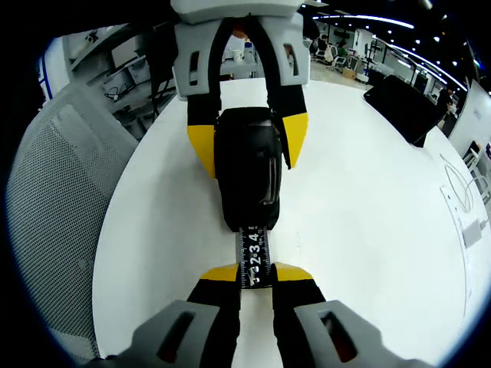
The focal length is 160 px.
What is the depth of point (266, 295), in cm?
10.9
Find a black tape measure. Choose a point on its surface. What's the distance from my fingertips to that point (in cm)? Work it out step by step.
Where the fingertips would meet: pixel (256, 262), depth ≈ 12.5 cm
Black tape measure: pixel (255, 261), depth ≈ 11.7 cm
Forward = object depth - fingertip depth = 11.7 - 12.5 = -0.8 cm
Right of the fingertips ≈ -0.2 cm
Down from the fingertips ≈ -0.6 cm
Straight-line distance = √(forward² + right² + down²) = √((-0.8)² + (-0.2)² + (-0.6)²) = 1.0 cm
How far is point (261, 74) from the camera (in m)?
0.766
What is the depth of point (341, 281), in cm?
10.8
